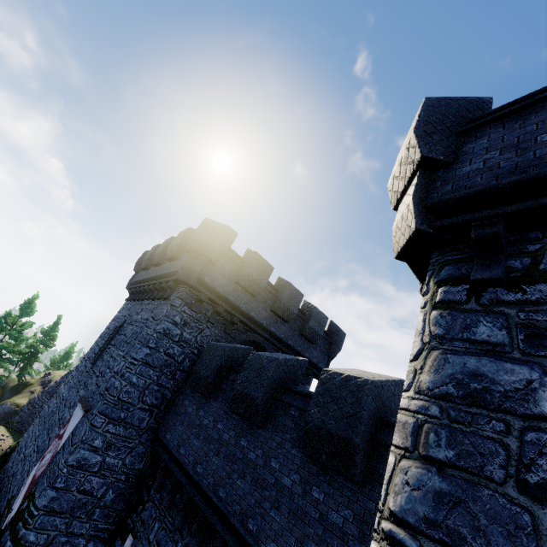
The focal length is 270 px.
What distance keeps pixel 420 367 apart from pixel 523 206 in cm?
232

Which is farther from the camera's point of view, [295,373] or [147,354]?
[147,354]

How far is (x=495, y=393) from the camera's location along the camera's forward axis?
2.75 meters

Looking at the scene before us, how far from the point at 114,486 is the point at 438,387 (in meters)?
11.9

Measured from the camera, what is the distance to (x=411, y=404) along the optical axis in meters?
3.24

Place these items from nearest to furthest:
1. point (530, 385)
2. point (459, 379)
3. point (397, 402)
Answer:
point (530, 385), point (459, 379), point (397, 402)

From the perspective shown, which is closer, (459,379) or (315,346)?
(459,379)

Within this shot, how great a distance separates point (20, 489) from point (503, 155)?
57.0 feet

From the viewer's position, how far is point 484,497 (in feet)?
7.80

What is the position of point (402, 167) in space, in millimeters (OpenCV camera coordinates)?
(2495, -2050, 5270)

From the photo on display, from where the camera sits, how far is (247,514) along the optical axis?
241 inches

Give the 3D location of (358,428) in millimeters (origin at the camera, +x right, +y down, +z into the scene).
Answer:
(1590, 2900, 5113)

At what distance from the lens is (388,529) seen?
2.71 m

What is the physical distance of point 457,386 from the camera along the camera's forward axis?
3.00 metres

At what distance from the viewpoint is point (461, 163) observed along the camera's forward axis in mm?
4367

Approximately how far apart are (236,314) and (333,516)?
8951mm

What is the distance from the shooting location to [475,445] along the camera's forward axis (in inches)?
103

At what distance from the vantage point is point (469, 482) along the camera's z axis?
2494mm

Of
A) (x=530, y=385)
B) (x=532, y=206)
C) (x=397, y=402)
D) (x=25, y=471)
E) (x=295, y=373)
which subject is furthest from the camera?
(x=25, y=471)

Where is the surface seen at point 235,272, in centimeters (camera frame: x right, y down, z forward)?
(-184, -6, 1320)

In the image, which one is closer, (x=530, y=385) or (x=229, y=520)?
(x=530, y=385)

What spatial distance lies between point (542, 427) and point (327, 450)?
390cm

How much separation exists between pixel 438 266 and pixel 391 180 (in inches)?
99.8
